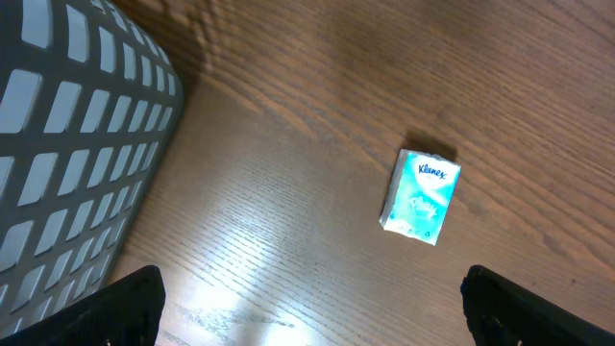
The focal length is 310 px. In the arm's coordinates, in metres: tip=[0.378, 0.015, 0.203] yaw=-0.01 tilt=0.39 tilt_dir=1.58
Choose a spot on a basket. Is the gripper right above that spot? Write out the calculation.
Basket: at (67, 144)
Going straight down, the gripper lands at: (311, 192)
Error right in the picture ≈ -0.119 m
Error up in the picture ≈ 0.044 m
Picture right, in the arm's axes = (cos(yaw), sin(yaw)) = (cos(-0.01), sin(-0.01)) = (1.000, -0.010)
Picture up, in the arm's axes = (-sin(yaw), cos(yaw)) = (0.010, 1.000)
Move = error right · picture right + error up · picture up = -0.119 · (1.000, -0.010) + 0.044 · (0.010, 1.000) = (-0.119, 0.045) m
Goal = tip + move = (0.378, 0.015) + (-0.119, 0.045) = (0.259, 0.060) m
Distance to move = √((-0.119)² + 0.045²) = 0.127 m
Lined up (within 0.02 m)? 0.127 ≥ 0.02, so no
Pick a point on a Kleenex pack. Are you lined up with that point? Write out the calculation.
Kleenex pack: at (422, 196)
Going straight down, the gripper lands at: (311, 192)
Error right in the picture ≈ 0.098 m
Error up in the picture ≈ 0.002 m
Picture right, in the arm's axes = (cos(yaw), sin(yaw)) = (cos(-0.01), sin(-0.01)) = (1.000, -0.010)
Picture up, in the arm's axes = (-sin(yaw), cos(yaw)) = (0.010, 1.000)
Move = error right · picture right + error up · picture up = 0.098 · (1.000, -0.010) + 0.002 · (0.010, 1.000) = (0.098, 0.001) m
Goal = tip + move = (0.378, 0.015) + (0.098, 0.001) = (0.476, 0.016) m
Distance to move = √(0.098² + 0.001²) = 0.098 m
Lined up (within 0.02 m)? 0.098 ≥ 0.02, so no
